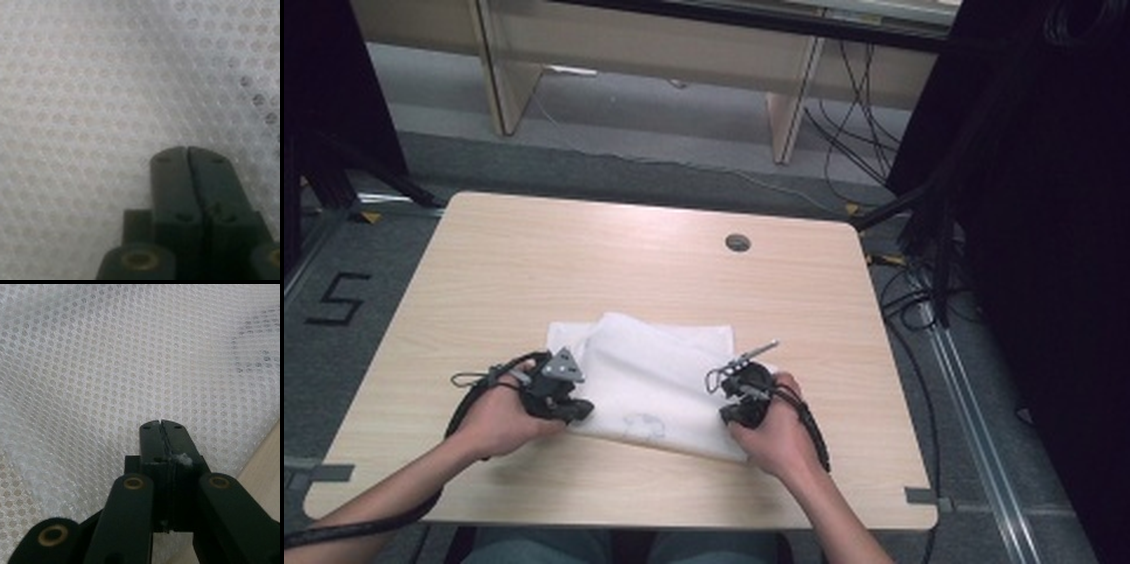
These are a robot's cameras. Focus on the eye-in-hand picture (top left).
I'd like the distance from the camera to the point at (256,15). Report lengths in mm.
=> 123 millimeters
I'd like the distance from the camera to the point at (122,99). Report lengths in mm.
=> 119 millimeters
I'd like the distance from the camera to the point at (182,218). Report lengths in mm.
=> 80 millimeters
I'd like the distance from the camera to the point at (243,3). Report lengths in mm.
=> 124 millimeters
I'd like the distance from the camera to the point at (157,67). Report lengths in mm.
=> 121 millimeters
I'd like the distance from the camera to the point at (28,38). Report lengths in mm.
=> 124 millimeters
